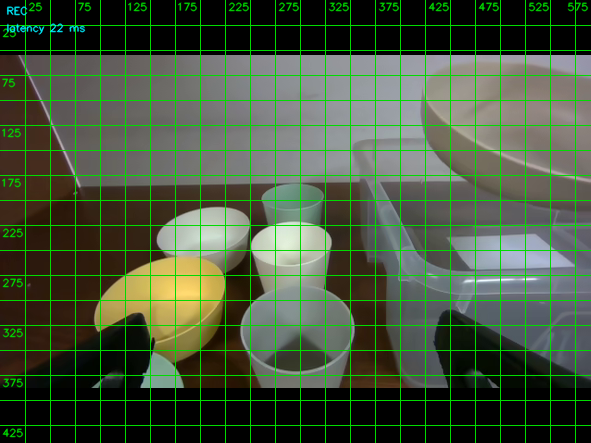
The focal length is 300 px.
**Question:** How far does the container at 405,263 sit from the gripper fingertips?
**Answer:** ~12.0cm

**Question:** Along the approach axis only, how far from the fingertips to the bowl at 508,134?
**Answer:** ~24.5cm

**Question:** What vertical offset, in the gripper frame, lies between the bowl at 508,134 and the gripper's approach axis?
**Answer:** 1.9cm up

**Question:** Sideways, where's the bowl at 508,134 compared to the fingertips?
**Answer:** 21.8cm right

